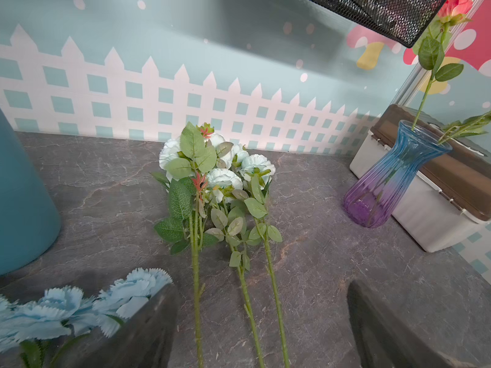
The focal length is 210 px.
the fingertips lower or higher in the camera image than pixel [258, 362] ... Higher.
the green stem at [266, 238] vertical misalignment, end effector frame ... 13.9 centimetres down.
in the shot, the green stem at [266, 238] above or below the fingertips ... Above.
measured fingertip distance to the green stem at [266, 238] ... 23.5 centimetres.
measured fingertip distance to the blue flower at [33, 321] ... 21.1 centimetres.
